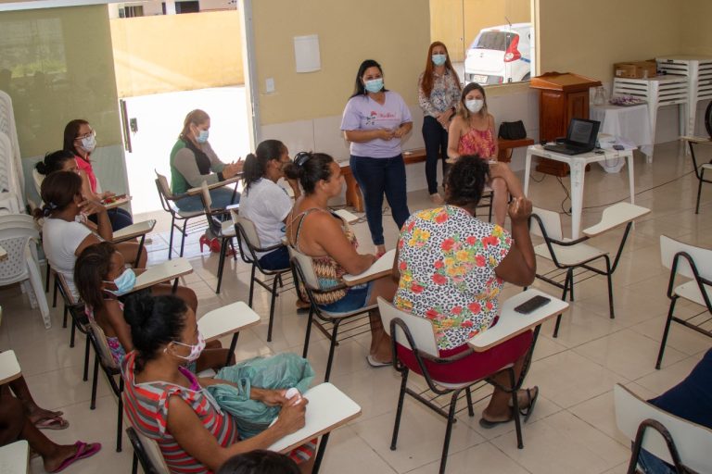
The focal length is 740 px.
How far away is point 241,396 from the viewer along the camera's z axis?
8.83ft

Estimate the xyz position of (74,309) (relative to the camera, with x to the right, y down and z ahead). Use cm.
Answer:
(-152, 39, 401)

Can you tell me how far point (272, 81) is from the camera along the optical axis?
7148mm

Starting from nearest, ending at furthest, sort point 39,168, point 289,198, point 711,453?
point 711,453 → point 289,198 → point 39,168

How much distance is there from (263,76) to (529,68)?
332 centimetres

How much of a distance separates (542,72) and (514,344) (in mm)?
6011

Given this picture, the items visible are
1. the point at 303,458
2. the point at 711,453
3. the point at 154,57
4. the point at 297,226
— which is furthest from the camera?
the point at 154,57

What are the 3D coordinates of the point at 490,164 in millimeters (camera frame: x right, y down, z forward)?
(1002, -541, 5516)

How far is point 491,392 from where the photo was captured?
3857 mm

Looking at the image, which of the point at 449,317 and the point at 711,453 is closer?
the point at 711,453

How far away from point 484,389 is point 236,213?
216 cm

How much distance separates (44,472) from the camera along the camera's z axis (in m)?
3.47

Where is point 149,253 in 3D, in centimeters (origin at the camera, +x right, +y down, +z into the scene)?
(-181, 14, 652)

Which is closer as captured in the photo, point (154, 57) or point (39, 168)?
point (39, 168)

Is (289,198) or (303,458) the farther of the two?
(289,198)

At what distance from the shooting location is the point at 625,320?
456 cm

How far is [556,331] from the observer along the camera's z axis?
4.40m

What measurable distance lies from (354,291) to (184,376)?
149 cm

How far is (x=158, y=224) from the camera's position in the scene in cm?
740

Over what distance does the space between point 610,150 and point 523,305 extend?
129 inches

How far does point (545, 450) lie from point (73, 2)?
529 cm

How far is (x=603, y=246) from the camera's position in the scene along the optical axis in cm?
586

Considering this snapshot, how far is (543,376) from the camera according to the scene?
156 inches
